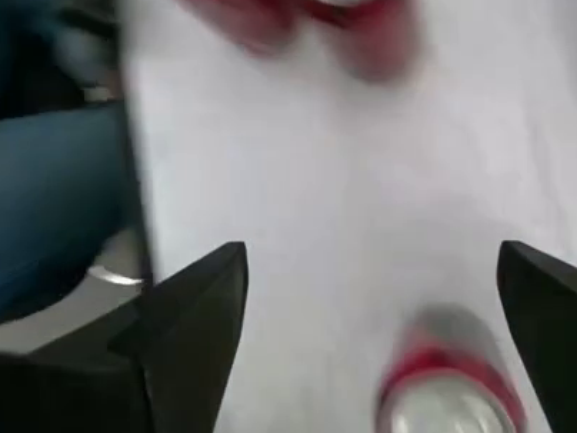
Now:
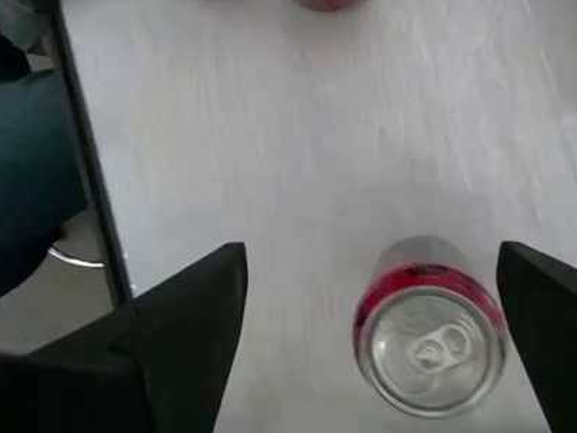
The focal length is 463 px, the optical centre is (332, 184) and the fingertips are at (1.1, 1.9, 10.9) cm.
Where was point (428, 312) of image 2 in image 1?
[449, 402]
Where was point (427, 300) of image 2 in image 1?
[449, 388]
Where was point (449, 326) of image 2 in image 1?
[469, 419]
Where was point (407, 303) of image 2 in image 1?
[429, 388]
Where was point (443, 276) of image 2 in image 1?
[466, 365]
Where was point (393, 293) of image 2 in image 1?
[415, 373]
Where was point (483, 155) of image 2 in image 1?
[523, 216]
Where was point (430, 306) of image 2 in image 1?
[452, 396]
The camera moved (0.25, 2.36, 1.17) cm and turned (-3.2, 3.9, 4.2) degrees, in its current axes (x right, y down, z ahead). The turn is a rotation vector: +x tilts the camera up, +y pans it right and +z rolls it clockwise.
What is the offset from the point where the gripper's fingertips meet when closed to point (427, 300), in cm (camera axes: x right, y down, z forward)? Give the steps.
Match in image 1: (449, 388)
Lens distortion: small
Corrected for the turn = (449, 388) rotated by (3.2, -3.9, -4.2) degrees = (427, 347)
Disparity in y = 347 - 300 = 47 px
Pixels from centre = 347 - 184 = 163 px
Depth = (focal length * move down - pixels from centre * move ahead) / disparity = (463 * 2.36 - 163 * 1.17) / 47 = (1092.68 - 190.71) / 47 = 901.97 / 47 = 19.2 cm
Right of the camera = (x - centre x) * depth / focal length = (427 - 332) * 19.2 / 463 = 3.9 cm
Down from the camera = (y - centre y) * depth / focal length = (300 - 184) * 19.2 / 463 = 4.8 cm
From the fingertips = (right, down, depth) - fingertips = (3.9, 4.8, 19.2) - (1.1, 1.9, 10.9) = (2.8, 2.9, 8.3) cm
Between the fingers? no
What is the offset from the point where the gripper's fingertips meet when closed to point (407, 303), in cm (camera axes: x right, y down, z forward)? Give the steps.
Match in image 1: (429, 388)
Lens distortion: small
Corrected for the turn = (429, 388) rotated by (3.2, -3.9, -4.2) degrees = (408, 349)
Disparity in y = 349 - 303 = 46 px
Pixels from centre = 349 - 184 = 165 px
Depth = (focal length * move down - pixels from centre * move ahead) / disparity = (463 * 2.36 - 165 * 1.17) / 46 = (1092.68 - 193.05) / 46 = 899.63 / 46 = 19.6 cm
Right of the camera = (x - centre x) * depth / focal length = (407 - 332) * 19.6 / 463 = 3.2 cm
Down from the camera = (y - centre y) * depth / focal length = (303 - 184) * 19.6 / 463 = 5.0 cm
From the fingertips = (right, down, depth) - fingertips = (3.2, 5.0, 19.6) - (1.1, 1.9, 10.9) = (2.1, 3.1, 8.7) cm
Between the fingers? no
